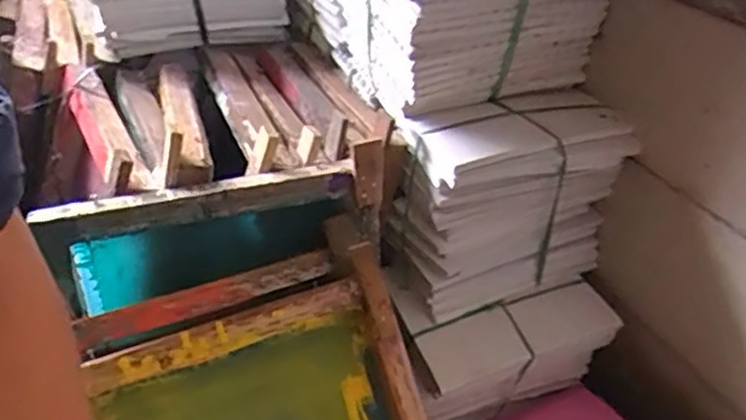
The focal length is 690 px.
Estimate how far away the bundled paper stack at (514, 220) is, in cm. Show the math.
Edge pixels: (410, 148), (641, 148)
Actual span ≈ 30.1 cm
Span in pixels = 641 − 410 = 231 px
Depth = focal length × actual span / span in pixels = 690 × 30.1 / 231 = 89.9 cm
